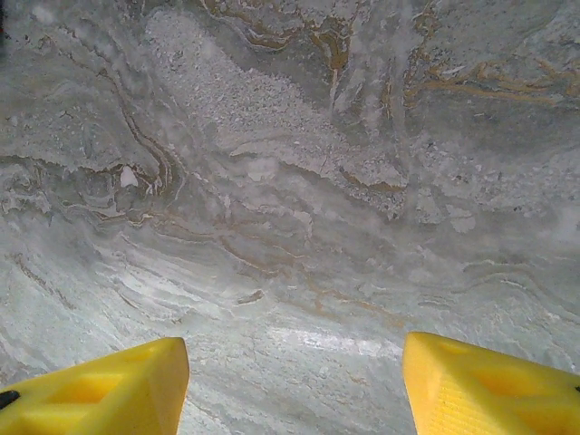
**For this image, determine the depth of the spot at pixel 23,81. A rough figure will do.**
351 millimeters from the camera.

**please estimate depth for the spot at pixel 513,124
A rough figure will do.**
It's roughly 169 millimeters from the lens.

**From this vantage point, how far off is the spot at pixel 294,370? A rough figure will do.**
That's 245 millimeters.

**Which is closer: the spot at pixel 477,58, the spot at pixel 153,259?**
The spot at pixel 477,58, it seems.

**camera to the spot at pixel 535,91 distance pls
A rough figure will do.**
It's about 163 millimeters away.

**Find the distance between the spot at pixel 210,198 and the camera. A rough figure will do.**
Close to 260 millimeters.

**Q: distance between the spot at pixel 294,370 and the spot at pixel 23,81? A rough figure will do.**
The distance is about 379 millimeters.

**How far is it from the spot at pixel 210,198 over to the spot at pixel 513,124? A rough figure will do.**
Roughly 192 millimeters in a straight line.

